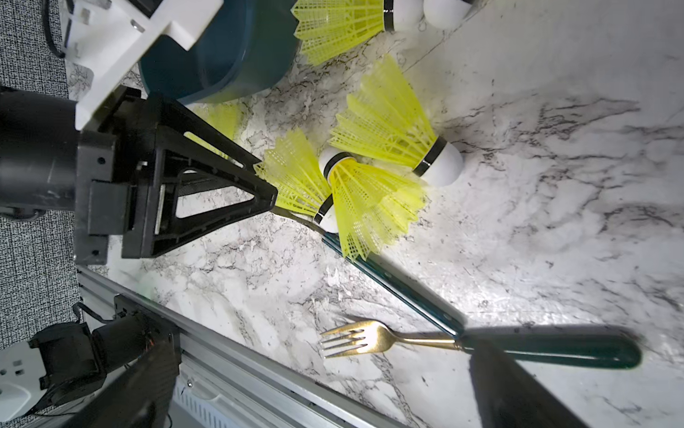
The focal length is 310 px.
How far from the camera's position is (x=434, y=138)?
0.625 feet

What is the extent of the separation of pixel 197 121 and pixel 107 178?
2.67 inches

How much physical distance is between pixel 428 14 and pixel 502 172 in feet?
0.327

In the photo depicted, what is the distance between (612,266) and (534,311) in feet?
0.149

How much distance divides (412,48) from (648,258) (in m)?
0.168

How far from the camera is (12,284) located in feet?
1.904

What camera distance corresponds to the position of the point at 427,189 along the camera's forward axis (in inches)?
8.55

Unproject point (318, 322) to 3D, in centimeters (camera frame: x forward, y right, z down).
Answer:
(29.0, -2.3, 9.1)

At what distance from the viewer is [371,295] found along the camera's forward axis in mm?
255

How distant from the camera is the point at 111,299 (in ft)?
1.858

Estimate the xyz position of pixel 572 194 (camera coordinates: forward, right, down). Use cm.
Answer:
(17.7, 12.5, -1.1)

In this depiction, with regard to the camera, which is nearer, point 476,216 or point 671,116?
point 671,116

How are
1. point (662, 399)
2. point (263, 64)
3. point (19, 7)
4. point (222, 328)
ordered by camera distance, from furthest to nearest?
point (19, 7) > point (222, 328) > point (263, 64) > point (662, 399)

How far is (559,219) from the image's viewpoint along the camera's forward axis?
7.14 inches

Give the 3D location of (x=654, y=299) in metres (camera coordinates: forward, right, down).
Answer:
(0.168, 0.154, 0.038)

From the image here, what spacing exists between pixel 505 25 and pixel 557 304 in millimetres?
153

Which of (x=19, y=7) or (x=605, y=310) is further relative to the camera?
(x=19, y=7)

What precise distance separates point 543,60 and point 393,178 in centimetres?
10.2

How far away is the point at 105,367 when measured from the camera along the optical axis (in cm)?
42.9

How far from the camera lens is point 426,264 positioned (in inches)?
8.92

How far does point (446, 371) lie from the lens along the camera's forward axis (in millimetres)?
231

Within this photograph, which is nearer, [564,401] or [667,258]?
[667,258]

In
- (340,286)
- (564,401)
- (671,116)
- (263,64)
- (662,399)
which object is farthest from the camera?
(340,286)
